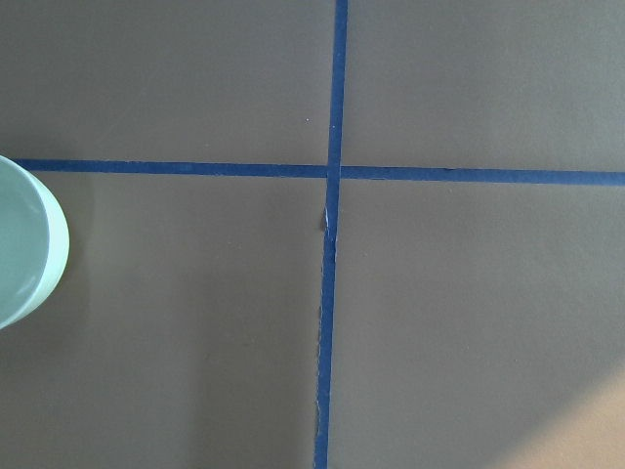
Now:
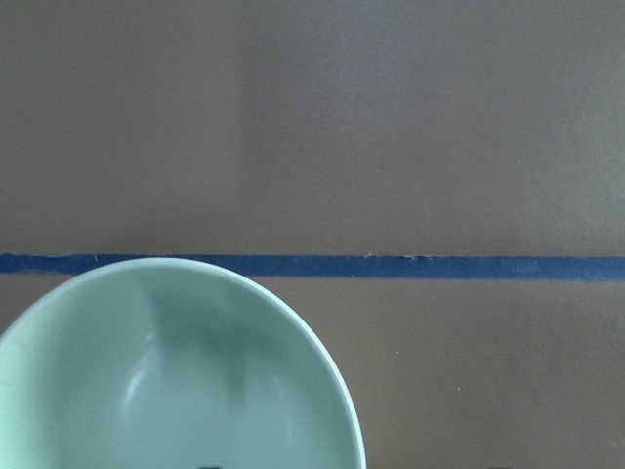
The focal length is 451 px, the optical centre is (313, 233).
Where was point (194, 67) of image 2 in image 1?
[24, 56]
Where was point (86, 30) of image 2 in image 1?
out of view
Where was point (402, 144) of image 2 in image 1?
[128, 101]
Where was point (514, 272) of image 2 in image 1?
[177, 170]
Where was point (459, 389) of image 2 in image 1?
[145, 229]
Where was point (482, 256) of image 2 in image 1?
[163, 162]
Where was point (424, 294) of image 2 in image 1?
[132, 181]
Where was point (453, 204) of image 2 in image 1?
[151, 135]
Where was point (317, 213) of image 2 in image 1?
[82, 138]
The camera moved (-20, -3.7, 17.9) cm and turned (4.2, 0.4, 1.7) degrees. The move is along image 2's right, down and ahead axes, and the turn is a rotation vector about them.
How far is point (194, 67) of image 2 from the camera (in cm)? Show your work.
Same point in image 1: (24, 56)
Lens distortion: small
Without the rotation = (24, 56) rotated by (-4.2, -0.4, -1.7) degrees = (22, 101)
Shift in x = 22 - 194 = -172 px
Pixels from centre = 22 - 313 = -291 px
Depth = (focal length · move right - pixels from centre · move ahead) / shift = (451 · (-20) - (-291) · 17.9) / (-172) = (-9020 - (-5208.9)) / (-172) = -3811.1 / (-172) = 22.2 cm
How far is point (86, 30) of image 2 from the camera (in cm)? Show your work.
Same point in image 1: out of view, so can't triangulate
Estimated depth ≈ 22.6 cm
